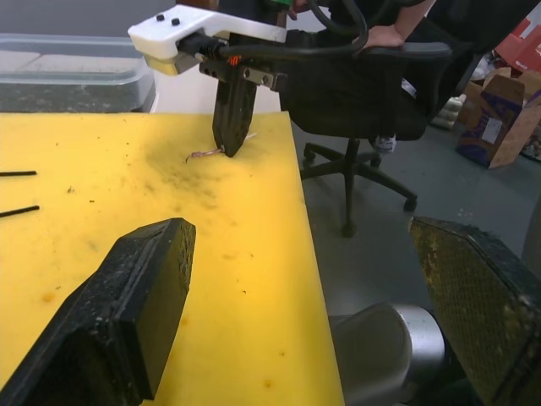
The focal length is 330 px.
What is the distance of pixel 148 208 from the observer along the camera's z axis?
231 millimetres

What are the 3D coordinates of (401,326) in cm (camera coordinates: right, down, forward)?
(12.0, 11.3, 30.7)

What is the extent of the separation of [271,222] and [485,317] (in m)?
0.17

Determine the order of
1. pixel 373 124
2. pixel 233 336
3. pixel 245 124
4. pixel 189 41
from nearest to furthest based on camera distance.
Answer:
pixel 233 336
pixel 189 41
pixel 245 124
pixel 373 124

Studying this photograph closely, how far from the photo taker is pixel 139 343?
59 millimetres

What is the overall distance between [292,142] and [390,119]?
0.74m

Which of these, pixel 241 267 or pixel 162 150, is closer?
pixel 241 267

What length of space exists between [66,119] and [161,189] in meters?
0.14

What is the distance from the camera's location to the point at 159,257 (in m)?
0.07

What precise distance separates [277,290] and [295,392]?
0.176ft

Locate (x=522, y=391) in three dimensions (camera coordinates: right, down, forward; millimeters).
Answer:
(46, 34, 60)

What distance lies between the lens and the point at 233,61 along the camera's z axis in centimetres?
23.1

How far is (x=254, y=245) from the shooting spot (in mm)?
211

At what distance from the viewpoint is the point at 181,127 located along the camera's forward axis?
31.5 centimetres

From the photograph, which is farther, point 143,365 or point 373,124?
point 373,124

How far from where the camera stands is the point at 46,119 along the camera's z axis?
0.31 m

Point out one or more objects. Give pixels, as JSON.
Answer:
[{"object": "black office chair", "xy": [363, 94]}]

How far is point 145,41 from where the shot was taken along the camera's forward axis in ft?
0.67
